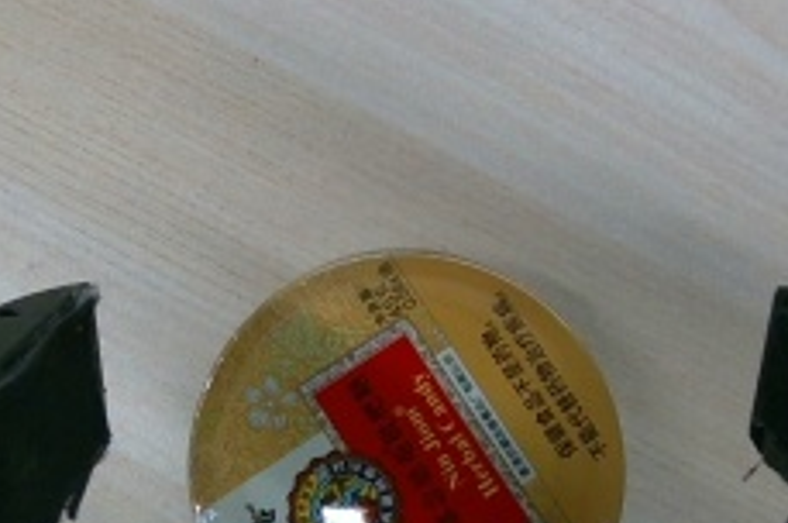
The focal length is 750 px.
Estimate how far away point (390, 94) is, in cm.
14.8
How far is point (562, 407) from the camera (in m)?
0.121
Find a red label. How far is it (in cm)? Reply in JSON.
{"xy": [387, 404], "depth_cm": 12.2}
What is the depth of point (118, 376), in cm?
14.6
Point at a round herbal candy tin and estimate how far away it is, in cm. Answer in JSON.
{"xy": [407, 452], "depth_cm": 12.2}
